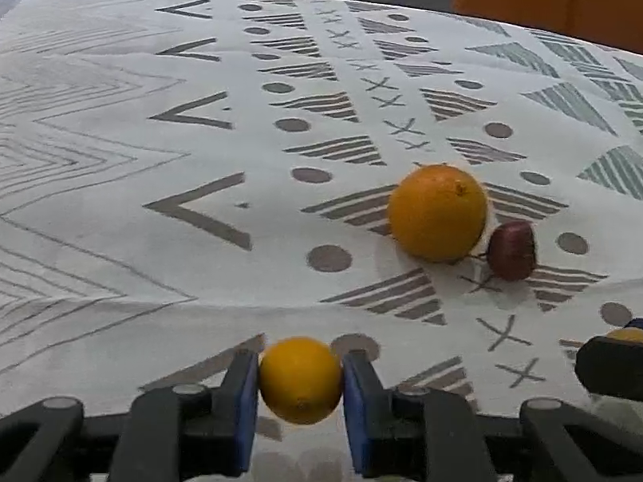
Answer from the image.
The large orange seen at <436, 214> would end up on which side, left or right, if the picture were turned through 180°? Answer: left
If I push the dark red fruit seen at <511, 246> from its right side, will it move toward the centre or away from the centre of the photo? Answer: toward the centre
